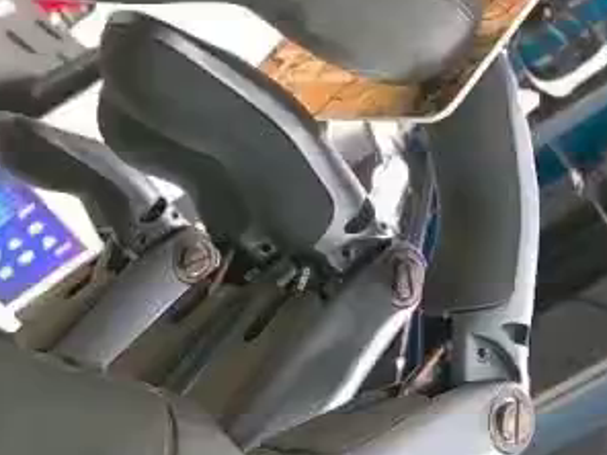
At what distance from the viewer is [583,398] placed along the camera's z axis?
8.116ft

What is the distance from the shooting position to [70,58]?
4.814 ft

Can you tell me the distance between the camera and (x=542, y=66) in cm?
214.5

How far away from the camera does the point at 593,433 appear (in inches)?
98.70
